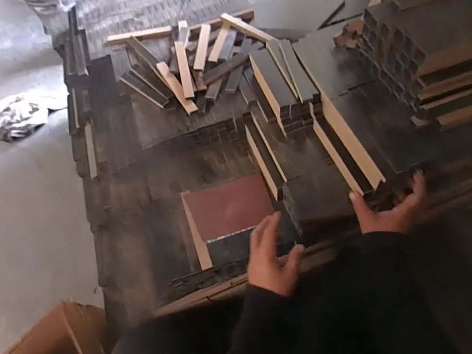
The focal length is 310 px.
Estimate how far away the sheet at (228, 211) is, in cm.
61.9
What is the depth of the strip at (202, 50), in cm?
73.0
